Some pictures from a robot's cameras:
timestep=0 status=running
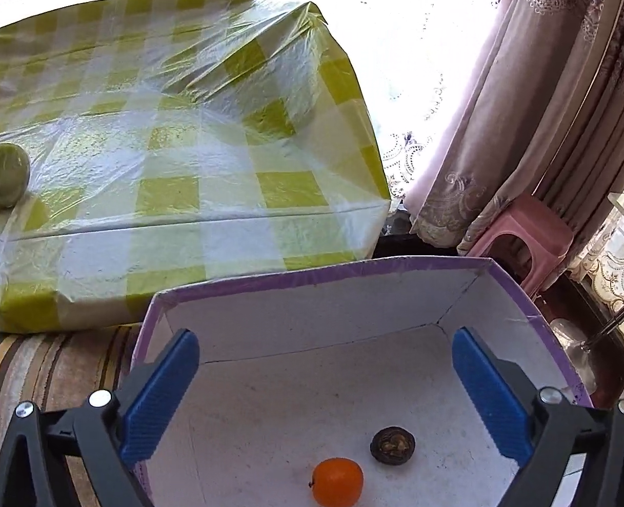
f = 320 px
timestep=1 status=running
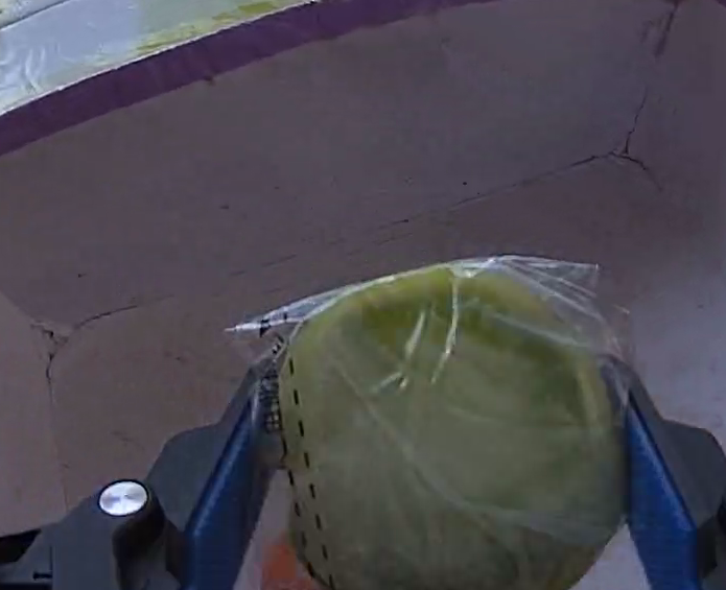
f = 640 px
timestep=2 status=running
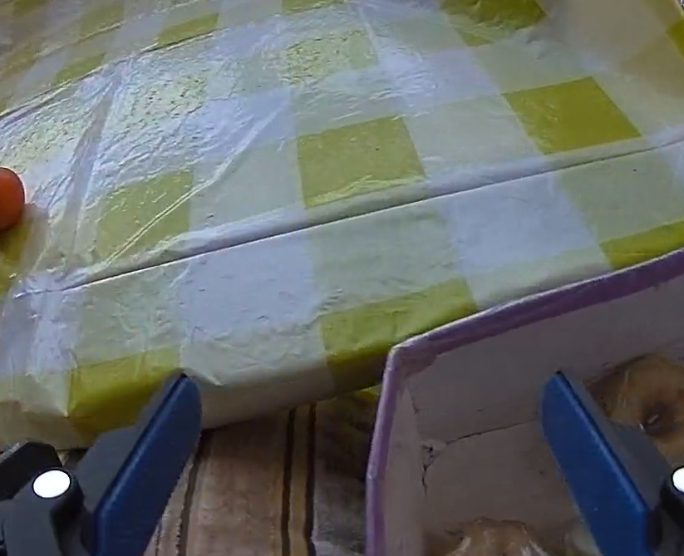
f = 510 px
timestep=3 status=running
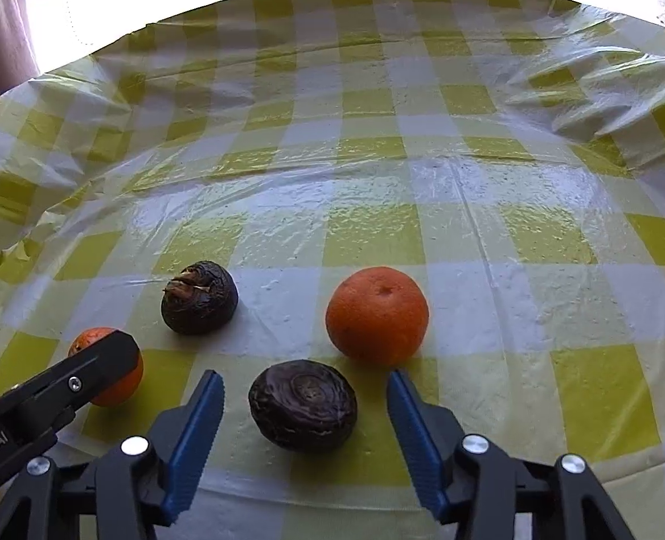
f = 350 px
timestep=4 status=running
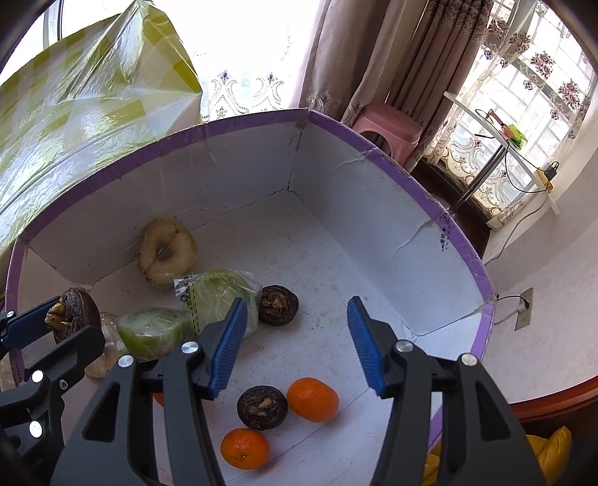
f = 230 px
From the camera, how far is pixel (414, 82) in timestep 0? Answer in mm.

836

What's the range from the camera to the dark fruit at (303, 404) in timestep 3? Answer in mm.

110

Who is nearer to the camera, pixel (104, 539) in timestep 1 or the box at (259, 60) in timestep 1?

pixel (104, 539) in timestep 1

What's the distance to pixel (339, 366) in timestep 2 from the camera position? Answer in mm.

184

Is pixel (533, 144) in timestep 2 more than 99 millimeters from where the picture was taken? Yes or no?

yes

